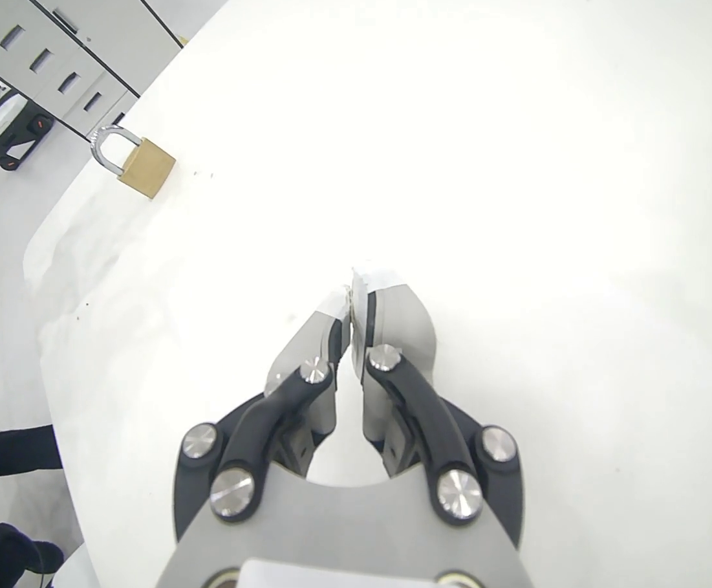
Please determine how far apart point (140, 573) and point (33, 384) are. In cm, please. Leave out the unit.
215.9
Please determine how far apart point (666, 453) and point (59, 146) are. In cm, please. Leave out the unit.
387.7
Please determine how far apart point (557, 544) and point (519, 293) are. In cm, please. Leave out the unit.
9.7
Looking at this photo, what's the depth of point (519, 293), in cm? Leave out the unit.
14.0
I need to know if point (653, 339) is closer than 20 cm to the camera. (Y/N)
Y
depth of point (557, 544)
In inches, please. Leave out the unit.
4.4
